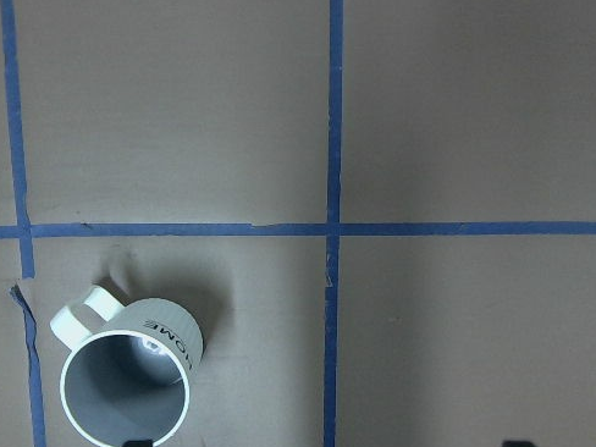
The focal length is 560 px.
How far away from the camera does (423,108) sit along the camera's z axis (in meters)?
0.434

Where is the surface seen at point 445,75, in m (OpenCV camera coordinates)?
(0.110, -0.111, 0.432)

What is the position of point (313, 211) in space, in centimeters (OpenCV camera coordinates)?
(1.2, -0.9, 44.1)

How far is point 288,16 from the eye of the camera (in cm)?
42.1

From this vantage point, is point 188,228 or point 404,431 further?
point 404,431

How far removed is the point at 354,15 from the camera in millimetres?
423

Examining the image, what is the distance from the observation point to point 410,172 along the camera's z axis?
0.440 meters

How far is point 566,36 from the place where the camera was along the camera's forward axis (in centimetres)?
43.2

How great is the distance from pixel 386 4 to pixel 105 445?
36.6cm

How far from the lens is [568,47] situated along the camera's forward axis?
1.420 feet

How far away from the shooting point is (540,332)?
1.516ft

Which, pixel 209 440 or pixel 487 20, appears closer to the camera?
pixel 487 20

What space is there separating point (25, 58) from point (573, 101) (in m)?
0.412

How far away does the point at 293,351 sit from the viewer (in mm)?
455

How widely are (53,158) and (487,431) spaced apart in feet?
1.360

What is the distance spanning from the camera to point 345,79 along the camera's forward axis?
42.8 cm

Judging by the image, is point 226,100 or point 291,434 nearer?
point 226,100

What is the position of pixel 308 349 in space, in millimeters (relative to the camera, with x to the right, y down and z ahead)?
(8, 103, 455)

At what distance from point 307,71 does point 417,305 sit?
0.663 feet

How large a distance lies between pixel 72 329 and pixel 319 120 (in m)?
0.236

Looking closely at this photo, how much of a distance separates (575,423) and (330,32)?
1.236 ft
